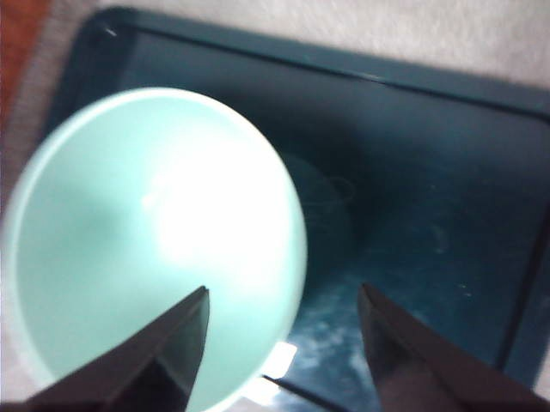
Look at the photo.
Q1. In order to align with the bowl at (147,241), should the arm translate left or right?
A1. That's left.

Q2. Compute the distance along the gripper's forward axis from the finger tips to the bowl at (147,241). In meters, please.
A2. 0.071 m.

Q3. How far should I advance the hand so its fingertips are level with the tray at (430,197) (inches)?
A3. Still 2.0 in.

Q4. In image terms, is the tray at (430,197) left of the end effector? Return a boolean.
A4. false

